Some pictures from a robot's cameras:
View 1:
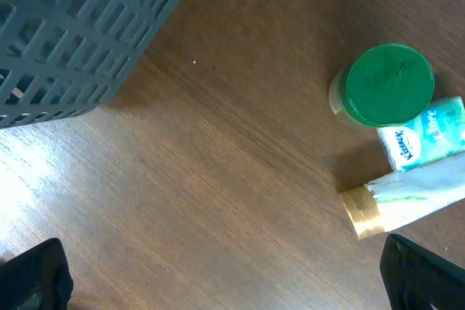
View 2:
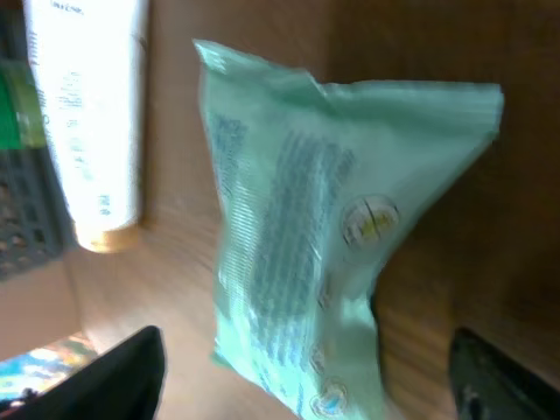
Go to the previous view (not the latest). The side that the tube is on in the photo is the right.
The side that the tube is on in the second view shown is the left.
